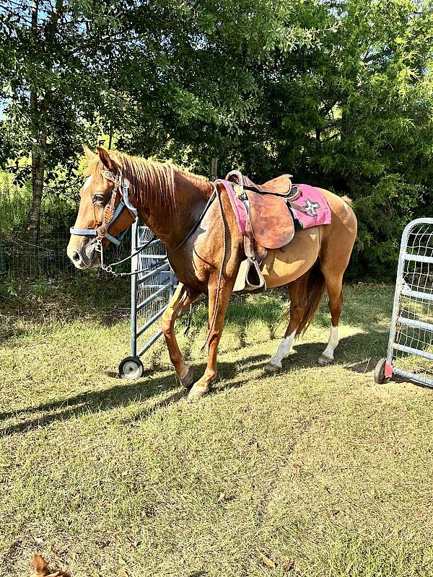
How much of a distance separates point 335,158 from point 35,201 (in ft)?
16.8

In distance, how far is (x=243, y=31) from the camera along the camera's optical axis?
15.8 ft

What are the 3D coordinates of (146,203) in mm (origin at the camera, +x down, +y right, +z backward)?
(-642, -523, -2967)

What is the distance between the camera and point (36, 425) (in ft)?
9.76

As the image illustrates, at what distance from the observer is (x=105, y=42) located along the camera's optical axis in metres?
4.97

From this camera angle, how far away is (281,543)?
1.99 meters

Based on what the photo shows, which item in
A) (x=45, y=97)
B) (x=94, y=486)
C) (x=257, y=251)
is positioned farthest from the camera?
(x=45, y=97)

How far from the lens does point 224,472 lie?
2518 mm

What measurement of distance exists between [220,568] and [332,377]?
243cm

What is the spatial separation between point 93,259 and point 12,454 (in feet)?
4.64

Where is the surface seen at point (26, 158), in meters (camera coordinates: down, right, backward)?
(-1.91, -2.79, -5.80)

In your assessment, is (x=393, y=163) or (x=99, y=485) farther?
(x=393, y=163)

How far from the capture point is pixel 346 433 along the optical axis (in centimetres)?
300

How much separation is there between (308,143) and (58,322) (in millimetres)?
5316

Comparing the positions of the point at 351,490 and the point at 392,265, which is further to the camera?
the point at 392,265

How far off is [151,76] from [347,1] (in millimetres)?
4351

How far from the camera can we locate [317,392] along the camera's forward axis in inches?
142

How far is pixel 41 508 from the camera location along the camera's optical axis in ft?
7.11

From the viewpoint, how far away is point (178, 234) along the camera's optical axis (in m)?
3.19

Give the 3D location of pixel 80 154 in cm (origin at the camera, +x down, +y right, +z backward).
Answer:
(-204, -207, -603)

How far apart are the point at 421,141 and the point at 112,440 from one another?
23.8ft

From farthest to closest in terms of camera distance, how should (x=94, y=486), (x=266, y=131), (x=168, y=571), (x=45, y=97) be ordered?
(x=266, y=131), (x=45, y=97), (x=94, y=486), (x=168, y=571)

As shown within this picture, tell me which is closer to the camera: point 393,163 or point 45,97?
point 45,97
